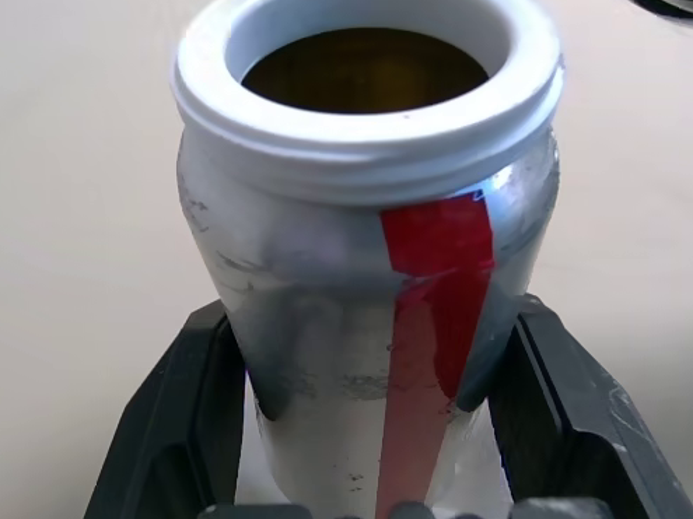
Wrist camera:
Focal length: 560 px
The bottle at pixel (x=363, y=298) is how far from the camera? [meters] 0.071 m.
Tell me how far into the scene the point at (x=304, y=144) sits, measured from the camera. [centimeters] 6.1 cm.
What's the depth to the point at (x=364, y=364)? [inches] 3.2 in.
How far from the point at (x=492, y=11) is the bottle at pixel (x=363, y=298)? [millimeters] 44 mm.
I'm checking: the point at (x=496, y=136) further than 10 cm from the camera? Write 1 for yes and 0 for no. 0
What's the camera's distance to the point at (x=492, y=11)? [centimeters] 7.8 cm.
